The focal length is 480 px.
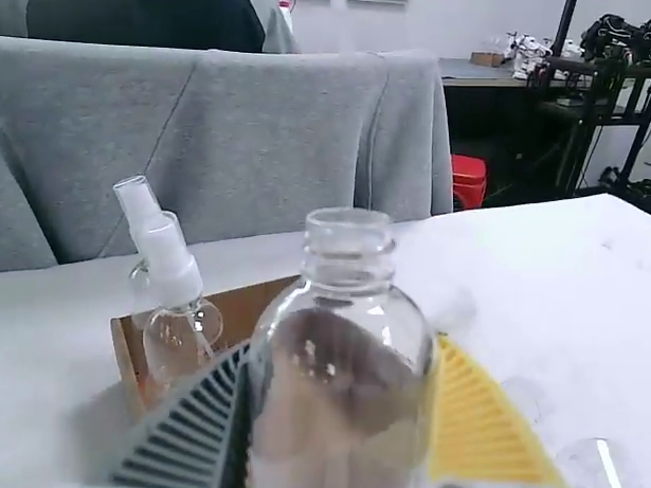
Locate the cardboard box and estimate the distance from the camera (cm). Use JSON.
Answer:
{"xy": [252, 305], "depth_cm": 37.1}

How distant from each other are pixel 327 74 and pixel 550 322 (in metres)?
0.314

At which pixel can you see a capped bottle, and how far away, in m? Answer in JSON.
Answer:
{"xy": [172, 311], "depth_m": 0.244}

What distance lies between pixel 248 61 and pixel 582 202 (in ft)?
1.627

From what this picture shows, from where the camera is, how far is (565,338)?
405 millimetres

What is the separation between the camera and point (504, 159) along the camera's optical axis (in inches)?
86.36

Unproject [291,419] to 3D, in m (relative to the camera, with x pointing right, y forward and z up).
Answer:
(-0.007, 0.103, -0.038)

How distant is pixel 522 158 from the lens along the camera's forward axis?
7.058 feet

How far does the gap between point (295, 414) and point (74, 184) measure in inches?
17.85

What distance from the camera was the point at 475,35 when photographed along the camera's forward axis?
7.303 feet

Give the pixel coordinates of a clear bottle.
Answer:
(343, 341)

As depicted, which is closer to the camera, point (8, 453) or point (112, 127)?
point (8, 453)

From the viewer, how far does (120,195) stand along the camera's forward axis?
26.7 centimetres

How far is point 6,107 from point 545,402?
0.498 m

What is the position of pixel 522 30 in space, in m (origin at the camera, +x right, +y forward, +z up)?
(0.910, 2.231, 0.988)

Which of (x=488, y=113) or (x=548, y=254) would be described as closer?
(x=548, y=254)

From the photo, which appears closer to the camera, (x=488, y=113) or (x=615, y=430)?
(x=615, y=430)

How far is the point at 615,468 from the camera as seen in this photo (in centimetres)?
29.2

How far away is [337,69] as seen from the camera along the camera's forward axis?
478 mm

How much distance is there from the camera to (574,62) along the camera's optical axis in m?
1.739
